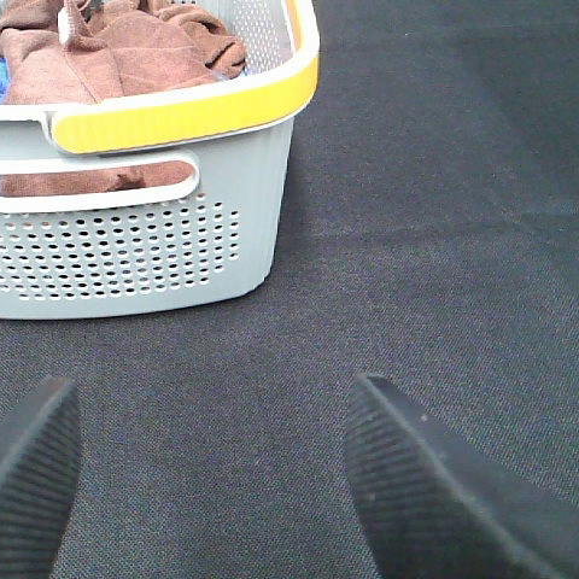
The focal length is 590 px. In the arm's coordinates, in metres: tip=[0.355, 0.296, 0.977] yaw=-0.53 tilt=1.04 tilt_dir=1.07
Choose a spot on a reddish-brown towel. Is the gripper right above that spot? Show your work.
Reddish-brown towel: at (110, 54)
Going straight down, the gripper lands: below the picture
Gap right in the picture: about -0.088 m
Gap up in the picture: about 0.399 m
Picture right, in the arm's axes = (cos(yaw), sin(yaw)) = (cos(-0.53), sin(-0.53)) = (0.863, -0.506)
Picture up, in the arm's axes = (-sin(yaw), cos(yaw)) = (0.506, 0.863)
Move = gap right * picture right + gap up * picture up = -0.088 * (0.863, -0.506) + 0.399 * (0.506, 0.863) = (0.126, 0.389) m
Goal = tip + move = (0.355, 0.296) + (0.126, 0.389) = (0.481, 0.685) m
Distance to move = sqrt(0.126^2 + 0.389^2) = 0.409 m
Lined up (within 0.02 m)? 0.409 >= 0.02, so no
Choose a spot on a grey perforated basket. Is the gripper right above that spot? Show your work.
Grey perforated basket: at (117, 241)
Going straight down, the gripper lands: below the picture
Gap right in the picture: about -0.060 m
Gap up in the picture: about 0.188 m
Picture right, in the arm's axes = (cos(yaw), sin(yaw)) = (cos(-0.53), sin(-0.53)) = (0.863, -0.506)
Picture up, in the arm's axes = (-sin(yaw), cos(yaw)) = (0.506, 0.863)
Move = gap right * picture right + gap up * picture up = -0.060 * (0.863, -0.506) + 0.188 * (0.506, 0.863) = (0.043, 0.193) m
Goal = tip + move = (0.355, 0.296) + (0.043, 0.193) = (0.398, 0.489) m
Distance to move = sqrt(0.043^2 + 0.193^2) = 0.198 m
Lined up (within 0.02 m)? 0.198 >= 0.02, so no
